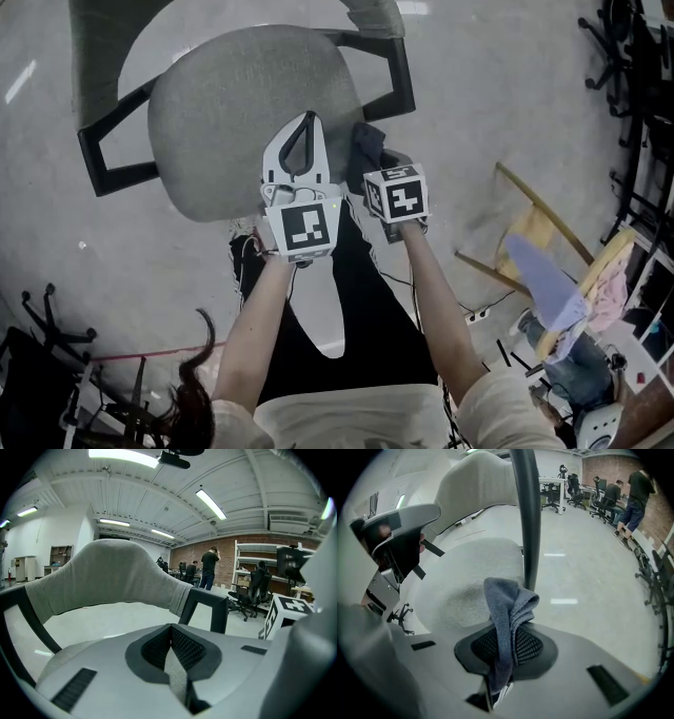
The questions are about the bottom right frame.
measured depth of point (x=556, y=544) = 79.0 centimetres
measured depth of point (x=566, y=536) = 82.9 centimetres
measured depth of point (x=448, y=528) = 217.6 centimetres
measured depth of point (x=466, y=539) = 132.3 centimetres
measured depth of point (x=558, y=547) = 76.4 centimetres
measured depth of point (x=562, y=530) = 90.0 centimetres
